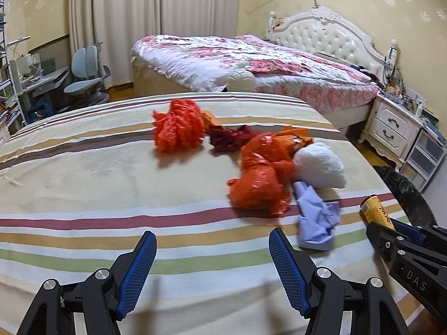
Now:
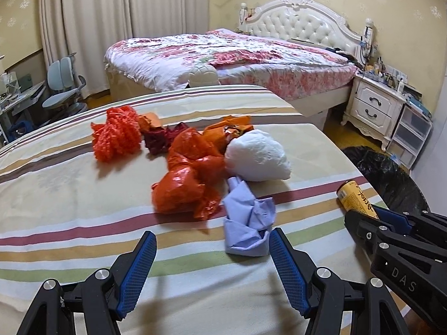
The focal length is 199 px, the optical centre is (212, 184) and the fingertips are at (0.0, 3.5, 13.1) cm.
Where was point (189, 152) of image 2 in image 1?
[268, 155]
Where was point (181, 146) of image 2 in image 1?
[261, 148]
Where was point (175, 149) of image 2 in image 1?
[253, 149]
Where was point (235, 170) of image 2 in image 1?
[302, 176]
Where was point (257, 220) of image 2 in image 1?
[325, 219]
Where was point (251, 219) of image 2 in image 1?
[320, 218]
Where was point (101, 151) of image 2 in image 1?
[167, 141]
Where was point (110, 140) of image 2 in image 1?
[177, 131]
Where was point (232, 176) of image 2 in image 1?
[298, 181]
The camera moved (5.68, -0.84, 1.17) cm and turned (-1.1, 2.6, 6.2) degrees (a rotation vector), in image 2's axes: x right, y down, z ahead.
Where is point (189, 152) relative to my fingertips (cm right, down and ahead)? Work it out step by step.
Same point in image 1: (268, 155)
Lens distortion: small
With the camera's turn undone = (268, 155) rotated by (1.1, -2.6, -6.2) degrees = (255, 146)
Parallax in x = 255 - 189 = 66 px
Pixels from centre = 255 - 212 = 43 px
Depth = (focal length × move right - pixels from centre × move ahead) / parallax = (199 × 5.68 - 43 × 1.17) / 66 = (1130.32 - 50.31) / 66 = 1080.01 / 66 = 16.4 cm
Right of the camera = (x - centre x) × depth / focal length = (189 - 212) × 16.4 / 199 = -1.9 cm
Down from the camera = (y - centre y) × depth / focal length = (152 - 184) × 16.4 / 199 = -2.6 cm
Offset = (right, down, depth) - fingertips = (-1.9, -2.6, 16.4) - (0.0, 3.5, 13.1) = (-1.9, -6.1, 3.3) cm
Between the fingers? no
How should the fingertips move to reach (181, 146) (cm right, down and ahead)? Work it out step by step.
Same point in image 1: (261, 148)
Lens distortion: small
With the camera's turn undone = (261, 148) rotated by (1.1, -2.6, -6.2) degrees = (247, 140)
Parallax in x = 247 - 181 = 66 px
Pixels from centre = 247 - 212 = 35 px
Depth = (focal length × move right - pixels from centre × move ahead) / parallax = (199 × 5.68 - 35 × 1.17) / 66 = (1130.32 - 40.95) / 66 = 1089.37 / 66 = 16.5 cm
Right of the camera = (x - centre x) × depth / focal length = (181 - 212) × 16.5 / 199 = -2.6 cm
Down from the camera = (y - centre y) × depth / focal length = (146 - 184) × 16.5 / 199 = -3.2 cm
Offset = (right, down, depth) - fingertips = (-2.6, -3.2, 16.5) - (0.0, 3.5, 13.1) = (-2.6, -6.7, 3.4) cm
Between the fingers? no
